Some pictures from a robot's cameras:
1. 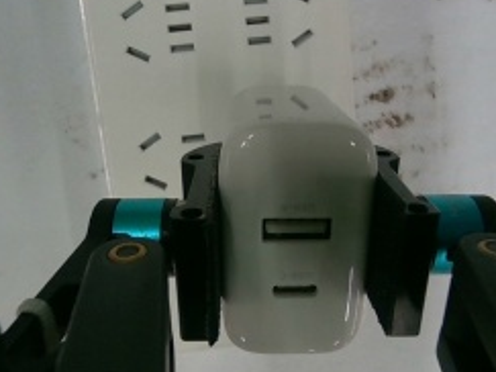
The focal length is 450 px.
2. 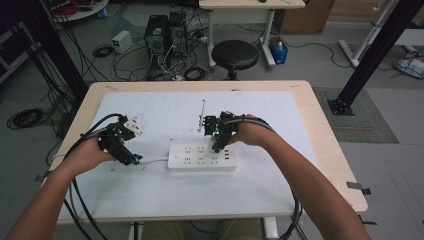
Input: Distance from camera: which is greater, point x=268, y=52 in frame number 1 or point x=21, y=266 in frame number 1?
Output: point x=21, y=266 in frame number 1
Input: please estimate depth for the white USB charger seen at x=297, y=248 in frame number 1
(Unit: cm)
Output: 9.3
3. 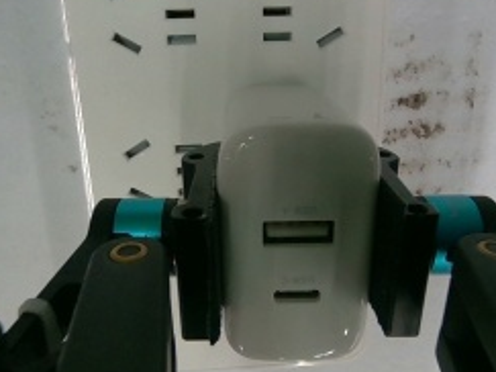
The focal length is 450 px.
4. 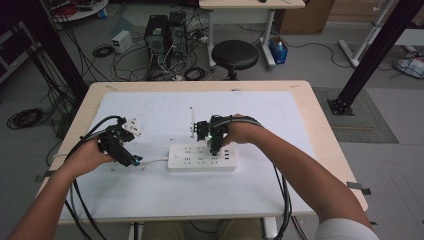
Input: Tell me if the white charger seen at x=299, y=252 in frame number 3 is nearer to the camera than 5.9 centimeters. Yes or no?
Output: no
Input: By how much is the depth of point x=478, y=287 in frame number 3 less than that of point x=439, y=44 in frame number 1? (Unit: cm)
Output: 11.2
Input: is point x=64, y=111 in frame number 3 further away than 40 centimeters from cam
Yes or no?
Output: no
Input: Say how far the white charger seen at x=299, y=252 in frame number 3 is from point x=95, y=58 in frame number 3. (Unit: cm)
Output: 7.3
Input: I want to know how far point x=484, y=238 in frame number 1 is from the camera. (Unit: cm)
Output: 7.7
